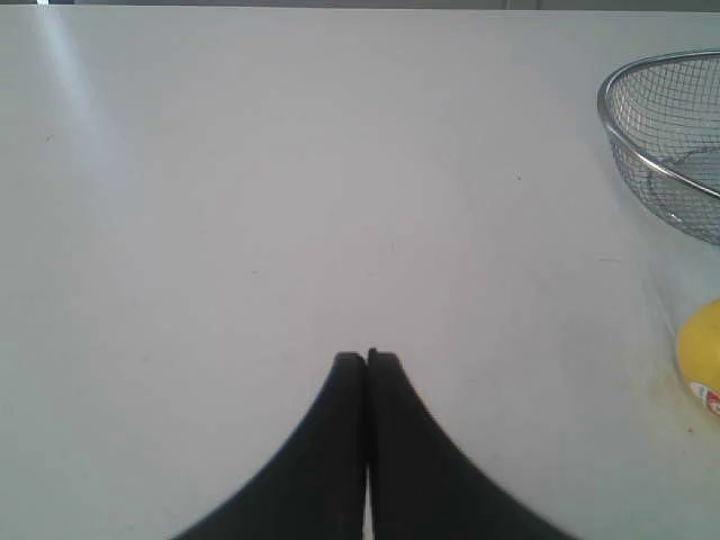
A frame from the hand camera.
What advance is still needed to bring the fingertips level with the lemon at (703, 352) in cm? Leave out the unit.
11.7
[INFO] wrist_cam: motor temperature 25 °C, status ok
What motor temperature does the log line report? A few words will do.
25 °C
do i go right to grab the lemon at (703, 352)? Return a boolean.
True
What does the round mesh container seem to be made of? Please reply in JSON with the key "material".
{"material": "metal wire"}
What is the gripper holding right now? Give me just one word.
Nothing
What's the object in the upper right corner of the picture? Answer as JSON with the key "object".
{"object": "wire mesh basket"}
